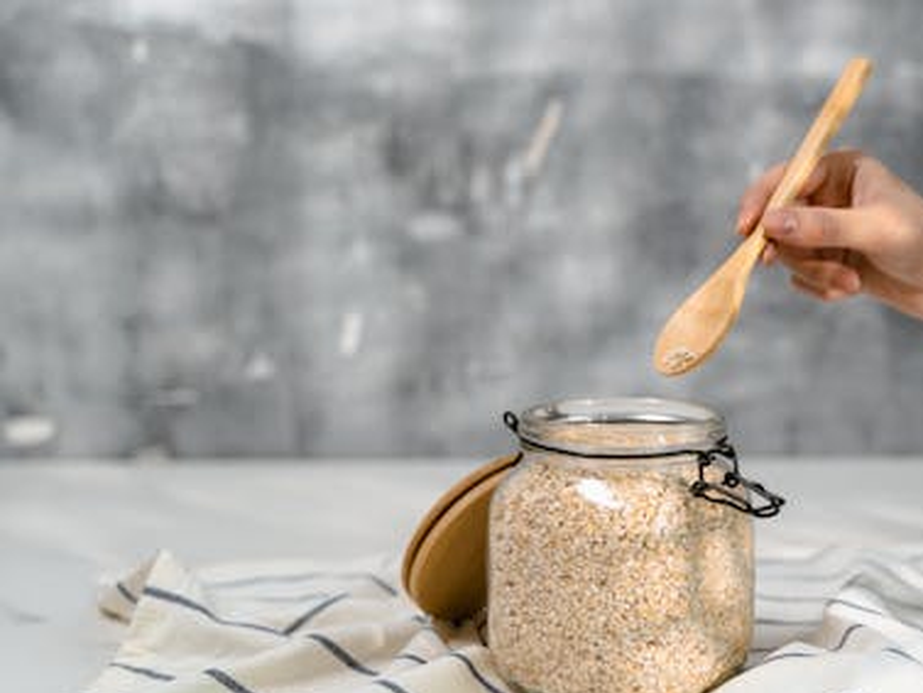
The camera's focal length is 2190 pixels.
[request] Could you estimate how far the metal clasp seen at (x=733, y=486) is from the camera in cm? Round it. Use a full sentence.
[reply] From the lens, the metal clasp seen at (x=733, y=486) is about 105cm away.
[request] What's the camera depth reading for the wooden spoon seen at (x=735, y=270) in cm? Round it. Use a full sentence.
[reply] The distance between the lens and the wooden spoon seen at (x=735, y=270) is 109cm.
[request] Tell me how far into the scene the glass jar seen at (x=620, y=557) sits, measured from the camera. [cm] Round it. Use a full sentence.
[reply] The depth of the glass jar seen at (x=620, y=557) is 101cm.
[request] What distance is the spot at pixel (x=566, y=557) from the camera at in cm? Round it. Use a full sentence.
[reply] The distance between the lens and the spot at pixel (x=566, y=557) is 102cm.
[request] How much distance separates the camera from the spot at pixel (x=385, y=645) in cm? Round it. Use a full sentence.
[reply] Seen from the camera, the spot at pixel (x=385, y=645) lies at a depth of 115cm.
